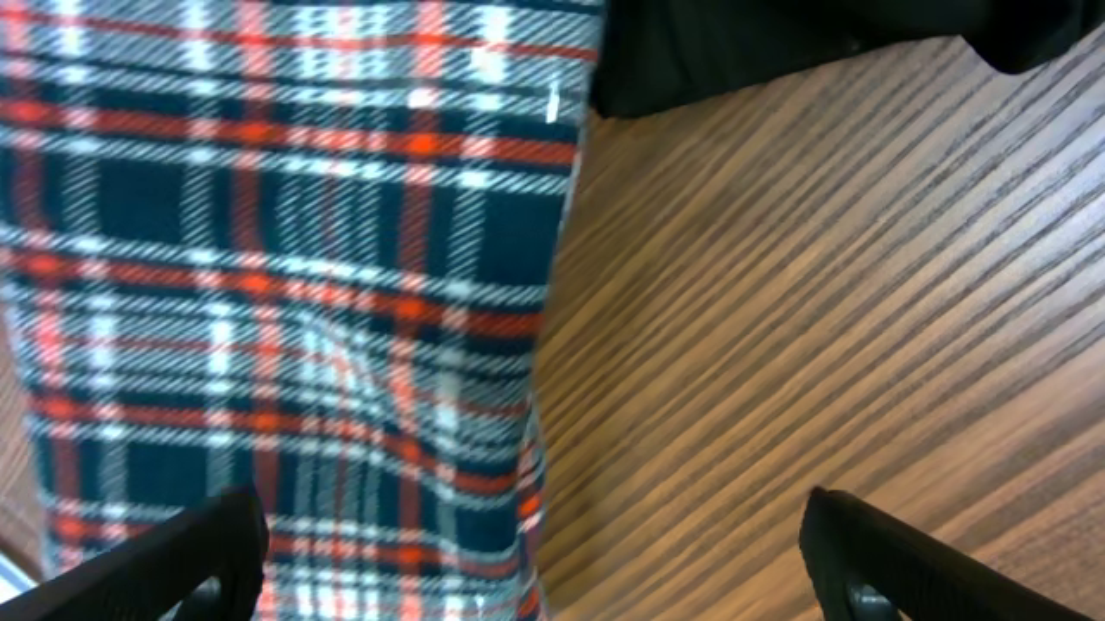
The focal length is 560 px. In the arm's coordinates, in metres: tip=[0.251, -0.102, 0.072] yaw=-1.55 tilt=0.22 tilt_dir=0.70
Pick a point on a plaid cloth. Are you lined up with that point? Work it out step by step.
Plaid cloth: at (296, 295)
Spot straight below the gripper: (585, 349)
Offset right in the picture ≈ -0.065 m
Offset up in the picture ≈ 0.027 m
Picture right, in the arm's axes = (cos(yaw), sin(yaw)) = (cos(-1.55), sin(-1.55)) = (0.021, -1.000)
Picture up, in the arm's axes = (-sin(yaw), cos(yaw)) = (1.000, 0.021)
Move = offset right × picture right + offset up × picture up = -0.065 × (0.021, -1.000) + 0.027 × (1.000, 0.021) = (0.026, 0.066) m
Target = tip + move = (0.251, -0.102) + (0.026, 0.066) = (0.277, -0.036) m
Distance to move = √(0.026² + 0.066²) = 0.071 m
Lined up (within 0.02 m)? 0.071 ≥ 0.02, so no
